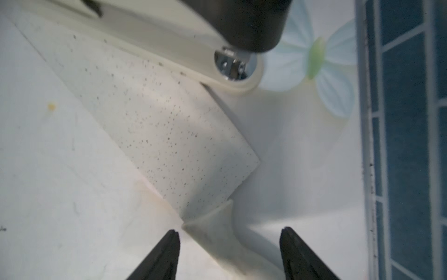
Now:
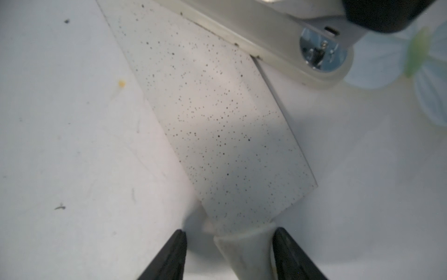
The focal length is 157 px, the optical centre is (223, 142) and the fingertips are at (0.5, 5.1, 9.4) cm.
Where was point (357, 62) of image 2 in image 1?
[270, 71]
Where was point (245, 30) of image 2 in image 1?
[164, 53]
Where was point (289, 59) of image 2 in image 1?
[207, 73]
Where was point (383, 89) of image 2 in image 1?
[292, 90]
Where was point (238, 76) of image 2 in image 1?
[175, 86]
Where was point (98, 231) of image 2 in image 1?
[43, 246]
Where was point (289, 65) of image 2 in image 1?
[208, 78]
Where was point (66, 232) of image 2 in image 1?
[9, 253]
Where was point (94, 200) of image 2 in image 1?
[35, 218]
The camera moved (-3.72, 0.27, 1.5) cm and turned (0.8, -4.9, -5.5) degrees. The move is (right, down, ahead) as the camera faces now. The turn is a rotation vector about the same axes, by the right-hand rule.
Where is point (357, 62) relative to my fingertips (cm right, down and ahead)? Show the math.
Same point in image 1: (270, 71)
Lens distortion: small
Without the rotation = (270, 71) rotated by (-0.8, 4.9, 5.5) degrees = (291, 77)
Parallax in x = 291 - 357 = -66 px
Pixels from centre = 291 - 223 = 68 px
Depth = (focal length * move right - pixels from centre * move ahead) / parallax = (157 * (-3.72) - 68 * 1.5) / (-66) = (-584.04 - 102) / (-66) = -686.04 / (-66) = 10.4 cm
Right of the camera ~ 8.9 cm
Down from the camera ~ -4.9 cm
Offset = (right, down, depth) - fingertips = (8.9, -4.9, 10.4) - (0.5, 5.1, 9.4) = (8.4, -10.0, 1.0) cm
Between the fingers? no
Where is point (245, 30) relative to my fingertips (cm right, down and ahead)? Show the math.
Same point in image 1: (164, 53)
Lens distortion: small
Without the rotation = (164, 53) rotated by (-0.8, 4.9, 5.5) degrees = (188, 54)
Parallax in x = 188 - 245 = -57 px
Pixels from centre = 188 - 223 = -35 px
Depth = (focal length * move right - pixels from centre * move ahead) / parallax = (157 * (-3.72) - (-35) * 1.5) / (-57) = (-584.04 - (-52.5)) / (-57) = -531.54 / (-57) = 9.3 cm
Right of the camera ~ 1.3 cm
Down from the camera ~ -6.2 cm
Offset = (right, down, depth) - fingertips = (1.3, -6.2, 9.3) - (0.5, 5.1, 9.4) = (0.8, -11.3, -0.1) cm
Between the fingers? no
